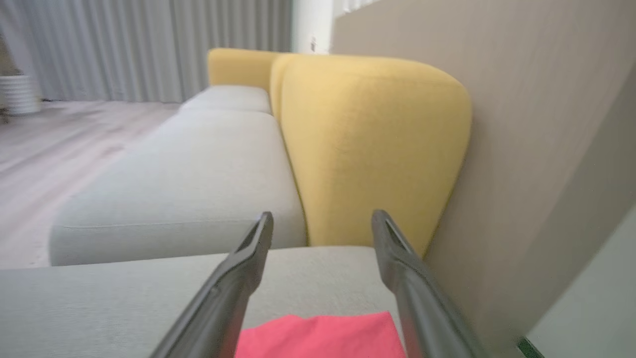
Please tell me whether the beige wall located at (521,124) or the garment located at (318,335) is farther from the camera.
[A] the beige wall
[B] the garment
[A] the beige wall

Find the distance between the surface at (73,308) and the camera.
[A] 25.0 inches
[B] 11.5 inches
[B] 11.5 inches

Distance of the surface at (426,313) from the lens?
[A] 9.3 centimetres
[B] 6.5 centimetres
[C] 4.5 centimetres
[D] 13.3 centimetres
[B] 6.5 centimetres

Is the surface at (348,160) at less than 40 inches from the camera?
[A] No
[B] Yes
[B] Yes

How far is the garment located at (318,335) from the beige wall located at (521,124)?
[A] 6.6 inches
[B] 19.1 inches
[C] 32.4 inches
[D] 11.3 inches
[B] 19.1 inches

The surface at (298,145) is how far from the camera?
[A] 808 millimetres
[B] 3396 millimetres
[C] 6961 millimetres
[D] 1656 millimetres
[A] 808 millimetres

